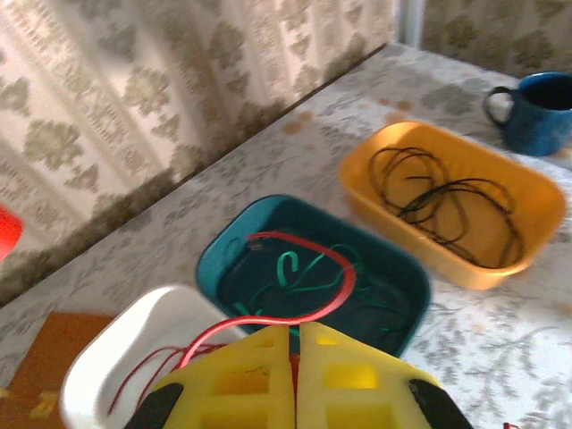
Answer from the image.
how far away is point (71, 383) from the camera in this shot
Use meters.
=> 0.344 meters.
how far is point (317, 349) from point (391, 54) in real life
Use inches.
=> 30.7 inches.
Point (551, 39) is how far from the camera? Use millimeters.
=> 588 millimeters.
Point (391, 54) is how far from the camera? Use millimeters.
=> 731 millimeters.
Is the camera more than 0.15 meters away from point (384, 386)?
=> No.
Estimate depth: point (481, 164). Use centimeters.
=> 44.8 centimeters.
